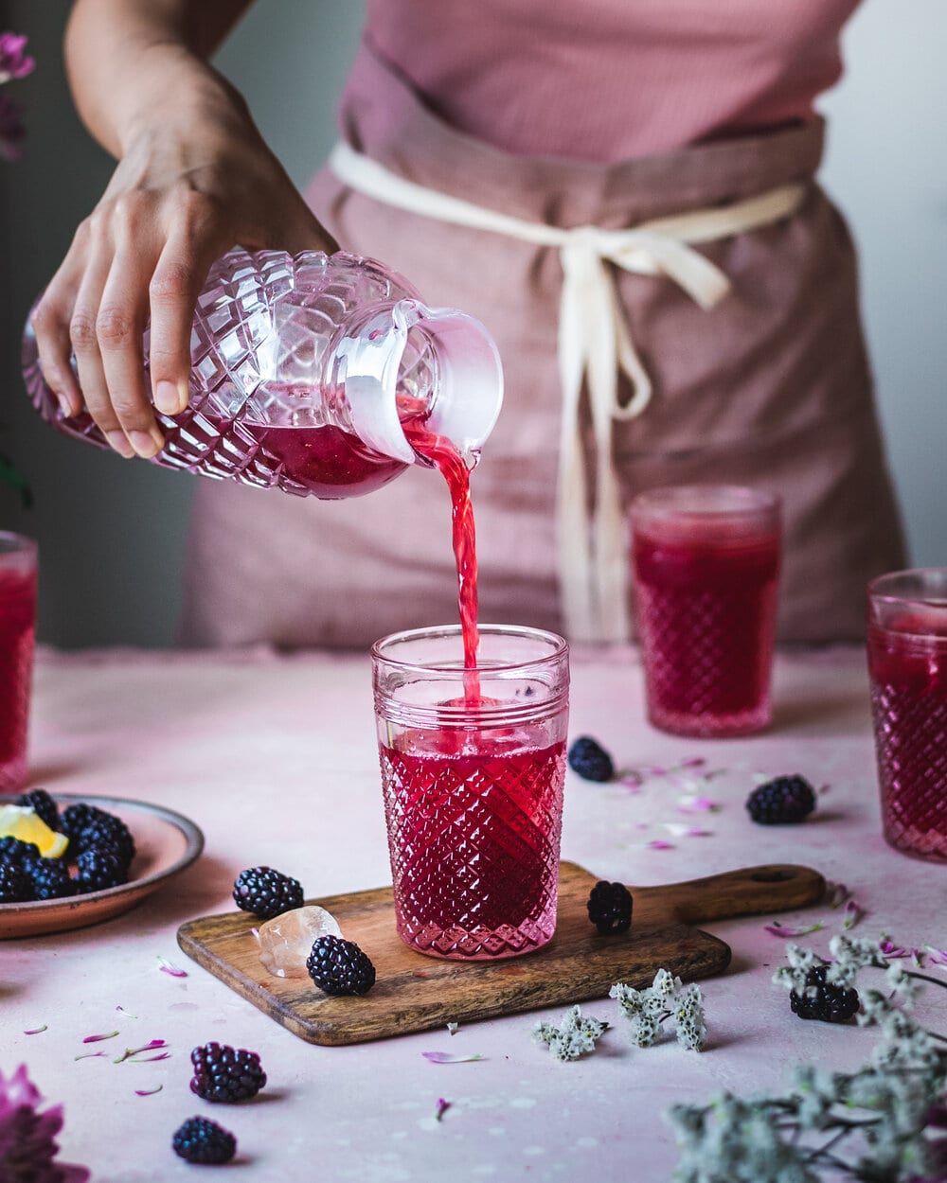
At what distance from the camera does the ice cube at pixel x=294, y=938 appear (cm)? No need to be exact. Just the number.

95

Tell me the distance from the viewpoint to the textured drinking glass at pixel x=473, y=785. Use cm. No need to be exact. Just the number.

96

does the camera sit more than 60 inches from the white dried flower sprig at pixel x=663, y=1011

no

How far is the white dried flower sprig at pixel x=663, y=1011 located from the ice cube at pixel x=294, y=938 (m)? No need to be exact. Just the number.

0.15

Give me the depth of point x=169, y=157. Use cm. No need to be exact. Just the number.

112

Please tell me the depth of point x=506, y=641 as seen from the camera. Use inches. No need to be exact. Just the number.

40

